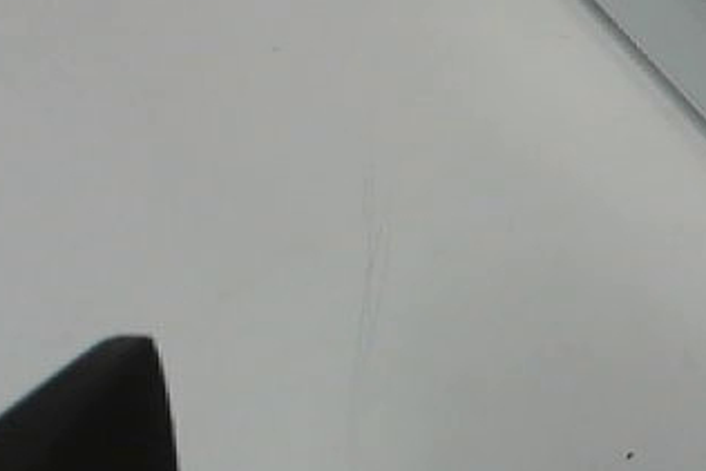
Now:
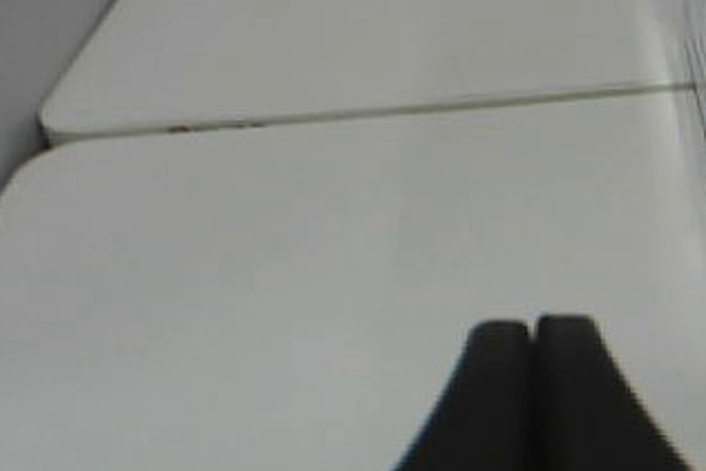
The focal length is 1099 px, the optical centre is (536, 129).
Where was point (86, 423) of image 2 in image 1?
out of view
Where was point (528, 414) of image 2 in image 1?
on the gripper
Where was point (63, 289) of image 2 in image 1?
out of view
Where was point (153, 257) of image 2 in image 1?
out of view
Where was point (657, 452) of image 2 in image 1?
on the gripper
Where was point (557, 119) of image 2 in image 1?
out of view
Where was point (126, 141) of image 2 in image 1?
out of view
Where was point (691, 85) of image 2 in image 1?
out of view
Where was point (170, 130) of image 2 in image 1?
out of view
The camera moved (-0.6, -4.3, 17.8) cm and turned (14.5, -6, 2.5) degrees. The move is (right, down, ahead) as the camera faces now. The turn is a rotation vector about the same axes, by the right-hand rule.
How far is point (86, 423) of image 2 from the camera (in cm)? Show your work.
In image 1: out of view, so can't triangulate
Depth ≈ 41.2 cm
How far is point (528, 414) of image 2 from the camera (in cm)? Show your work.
In image 1: it moves with the camera, so can't triangulate
Depth ≈ 9.7 cm
